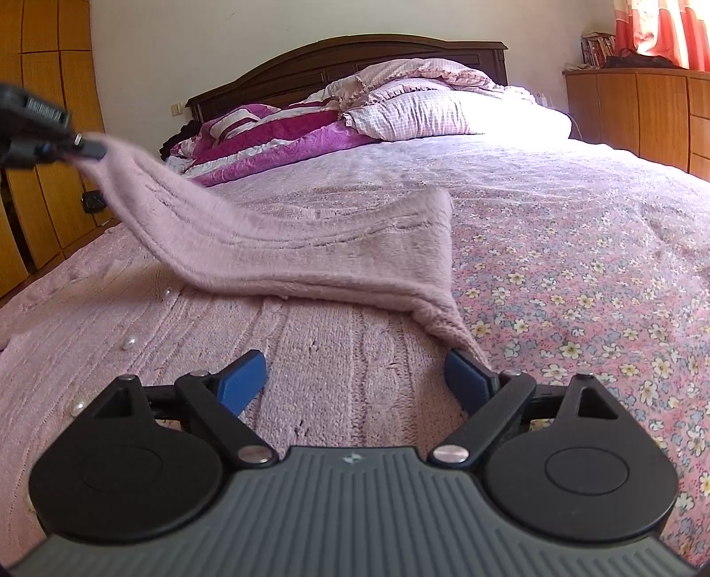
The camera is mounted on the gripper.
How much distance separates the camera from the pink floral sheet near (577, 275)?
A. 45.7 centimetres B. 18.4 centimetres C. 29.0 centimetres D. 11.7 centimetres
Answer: B
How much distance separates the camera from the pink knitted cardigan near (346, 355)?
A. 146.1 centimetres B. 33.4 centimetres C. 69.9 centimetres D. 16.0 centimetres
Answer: D
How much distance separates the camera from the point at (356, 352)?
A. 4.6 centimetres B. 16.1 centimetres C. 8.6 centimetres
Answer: B
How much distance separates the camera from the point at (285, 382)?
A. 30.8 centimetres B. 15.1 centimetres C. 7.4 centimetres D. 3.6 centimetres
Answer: B
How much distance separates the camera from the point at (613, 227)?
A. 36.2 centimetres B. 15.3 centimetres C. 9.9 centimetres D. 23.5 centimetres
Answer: D
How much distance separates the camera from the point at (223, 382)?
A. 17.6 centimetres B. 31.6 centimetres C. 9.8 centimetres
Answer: C
